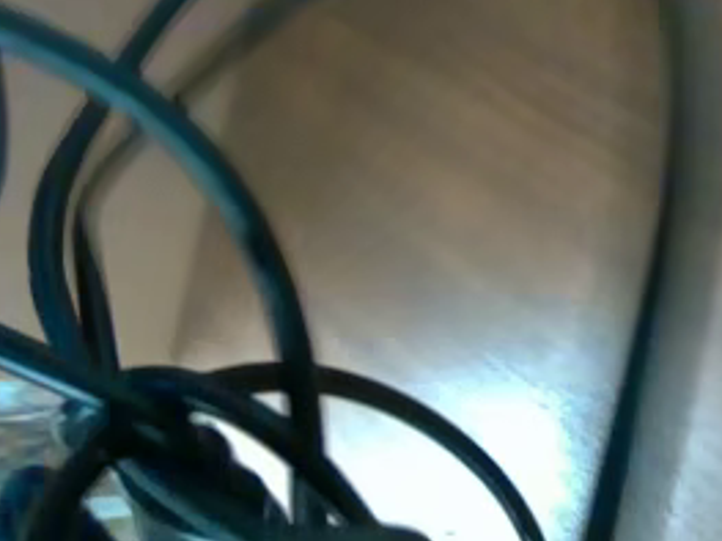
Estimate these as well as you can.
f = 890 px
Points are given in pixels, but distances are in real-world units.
The vector from point <520, 171> to point <347, 83> has a length of 0.202 m.
The distance from point <358, 130> to point <407, 113> is 0.057 m.
When point <520, 171> and point <682, 369> are compared by distance to the camera, the closer is point <682, 369>.
The distance separating point <599, 256> and point <451, 23> is roughly 0.198 m.
Of the two, point <599, 256> and point <347, 83>, the farther is point <347, 83>.
The distance between the camera and point <358, 130> comes out to 0.652 m.
By my estimate, point <407, 113> is 0.604 m from the camera.
